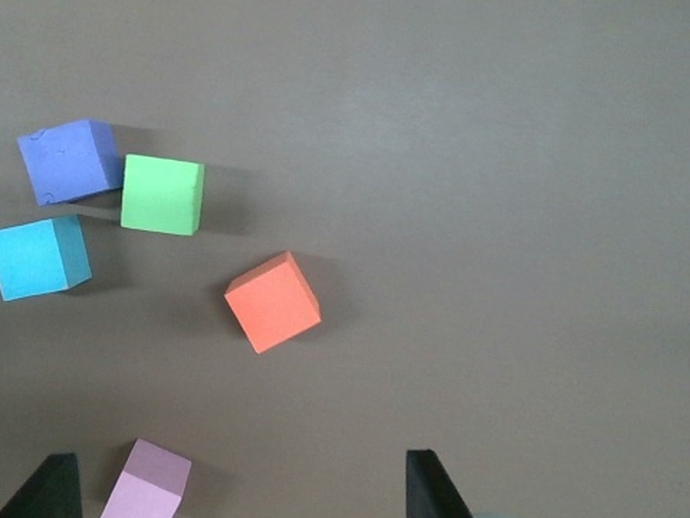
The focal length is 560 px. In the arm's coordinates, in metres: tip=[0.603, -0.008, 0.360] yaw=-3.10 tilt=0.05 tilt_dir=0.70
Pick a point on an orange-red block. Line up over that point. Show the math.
Orange-red block: at (272, 301)
Going straight down, the gripper lands at: (279, 274)
Offset right in the picture ≈ -0.006 m
Offset up in the picture ≈ -0.023 m
Picture right, in the arm's axes = (cos(yaw), sin(yaw)) = (cos(-3.10), sin(-3.10)) = (-0.999, -0.042)
Picture up, in the arm's axes = (-sin(yaw), cos(yaw)) = (0.042, -0.999)
Move = offset right × picture right + offset up × picture up = -0.006 × (-0.999, -0.042) + (-0.023) × (0.042, -0.999) = (0.005, 0.023) m
New position = tip + move = (0.603, -0.008) + (0.005, 0.023) = (0.608, 0.015) m
Length of the move = √(0.005² + 0.023²) = 0.024 m
Lined up to begin with (within 0.02 m)? 0.024 ≥ 0.02, so no
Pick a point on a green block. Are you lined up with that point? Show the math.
Green block: at (164, 189)
Going straight down, the gripper lands at: (279, 274)
Offset right in the picture ≈ -0.092 m
Offset up in the picture ≈ 0.072 m
Picture right, in the arm's axes = (cos(yaw), sin(yaw)) = (cos(-3.10), sin(-3.10)) = (-0.999, -0.042)
Picture up, in the arm's axes = (-sin(yaw), cos(yaw)) = (0.042, -0.999)
Move = offset right × picture right + offset up × picture up = -0.092 × (-0.999, -0.042) + 0.072 × (0.042, -0.999) = (0.095, -0.068) m
New position = tip + move = (0.603, -0.008) + (0.095, -0.068) = (0.698, -0.076) m
Length of the move = √(0.095² + (-0.068)²) = 0.117 m
Lined up (within 0.02 m)? 0.117 ≥ 0.02, so no
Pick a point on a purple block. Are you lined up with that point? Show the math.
Purple block: at (74, 161)
Going straight down, the gripper lands at: (279, 274)
Offset right in the picture ≈ -0.166 m
Offset up in the picture ≈ 0.095 m
Picture right, in the arm's axes = (cos(yaw), sin(yaw)) = (cos(-3.10), sin(-3.10)) = (-0.999, -0.042)
Picture up, in the arm's axes = (-sin(yaw), cos(yaw)) = (0.042, -0.999)
Move = offset right × picture right + offset up × picture up = -0.166 × (-0.999, -0.042) + 0.095 × (0.042, -0.999) = (0.170, -0.088) m
New position = tip + move = (0.603, -0.008) + (0.170, -0.088) = (0.773, -0.096) m
Length of the move = √(0.170² + (-0.088)²) = 0.191 m
Lined up (within 0.02 m)? 0.191 ≥ 0.02, so no
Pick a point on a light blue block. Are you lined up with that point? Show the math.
Light blue block: at (39, 258)
Going straight down, the gripper lands at: (279, 274)
Offset right in the picture ≈ -0.201 m
Offset up in the picture ≈ 0.016 m
Picture right, in the arm's axes = (cos(yaw), sin(yaw)) = (cos(-3.10), sin(-3.10)) = (-0.999, -0.042)
Picture up, in the arm's axes = (-sin(yaw), cos(yaw)) = (0.042, -0.999)
Move = offset right × picture right + offset up × picture up = -0.201 × (-0.999, -0.042) + 0.016 × (0.042, -0.999) = (0.201, -0.008) m
New position = tip + move = (0.603, -0.008) + (0.201, -0.008) = (0.804, -0.016) m
Length of the move = √(0.201² + (-0.008)²) = 0.201 m
Lined up (within 0.02 m)? 0.201 ≥ 0.02, so no
